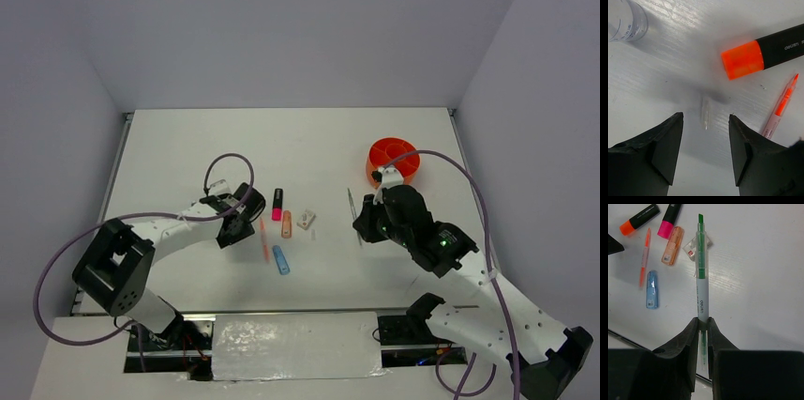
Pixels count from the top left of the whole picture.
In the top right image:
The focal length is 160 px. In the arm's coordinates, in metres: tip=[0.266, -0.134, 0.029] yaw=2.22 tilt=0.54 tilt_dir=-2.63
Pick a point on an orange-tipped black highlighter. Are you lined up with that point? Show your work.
Orange-tipped black highlighter: pixel (780, 47)
Going straight down, the gripper lands at: (704, 109)
Gap right in the picture ≈ 0.064 m
Gap up in the picture ≈ 0.062 m
Picture right, in the arm's axes = (cos(yaw), sin(yaw)) = (cos(2.22), sin(2.22)) = (-0.605, 0.797)
Picture up, in the arm's axes = (-sin(yaw), cos(yaw)) = (-0.797, -0.605)
Move = gap right × picture right + gap up × picture up = 0.064 × (-0.605, 0.797) + 0.062 × (-0.797, -0.605) = (-0.088, 0.013) m
New position = tip + move = (0.266, -0.134) + (-0.088, 0.013) = (0.178, -0.121) m
Distance to move = √((-0.088)² + 0.013²) = 0.089 m
Lined up (within 0.02 m)? 0.089 ≥ 0.02, so no
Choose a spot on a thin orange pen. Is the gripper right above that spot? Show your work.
Thin orange pen: pixel (780, 106)
Going straight down, the gripper lands at: (704, 109)
Gap right in the picture ≈ 0.079 m
Gap up in the picture ≈ 0.004 m
Picture right, in the arm's axes = (cos(yaw), sin(yaw)) = (cos(2.22), sin(2.22)) = (-0.605, 0.797)
Picture up, in the arm's axes = (-sin(yaw), cos(yaw)) = (-0.797, -0.605)
Move = gap right × picture right + gap up × picture up = 0.079 × (-0.605, 0.797) + 0.004 × (-0.797, -0.605) = (-0.051, 0.061) m
New position = tip + move = (0.266, -0.134) + (-0.051, 0.061) = (0.215, -0.073) m
Distance to move = √((-0.051)² + 0.061²) = 0.080 m
Lined up (within 0.02 m)? 0.080 ≥ 0.02, so no
